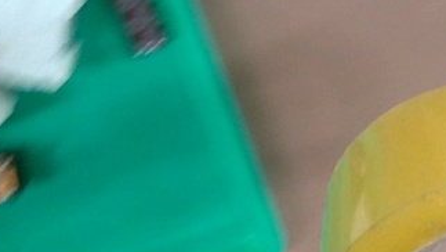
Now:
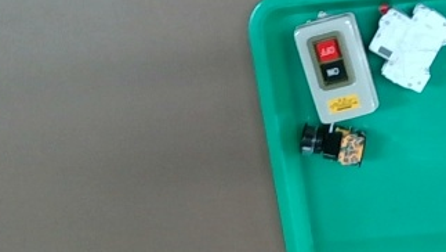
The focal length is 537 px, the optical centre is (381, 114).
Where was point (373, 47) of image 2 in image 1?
out of view
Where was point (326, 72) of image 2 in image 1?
out of view
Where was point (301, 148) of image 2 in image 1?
out of view
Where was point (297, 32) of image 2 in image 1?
out of view
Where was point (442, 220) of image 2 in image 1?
[171, 228]
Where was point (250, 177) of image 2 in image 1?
out of view
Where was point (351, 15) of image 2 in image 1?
out of view
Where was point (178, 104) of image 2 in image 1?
out of view
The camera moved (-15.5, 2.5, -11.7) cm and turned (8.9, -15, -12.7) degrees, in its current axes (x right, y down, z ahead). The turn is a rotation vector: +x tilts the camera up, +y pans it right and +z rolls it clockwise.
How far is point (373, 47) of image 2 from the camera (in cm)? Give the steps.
Match in image 1: out of view, so can't triangulate
Depth ≈ 51.6 cm
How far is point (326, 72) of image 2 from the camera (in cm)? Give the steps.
Match in image 1: out of view, so can't triangulate
Depth ≈ 50.9 cm
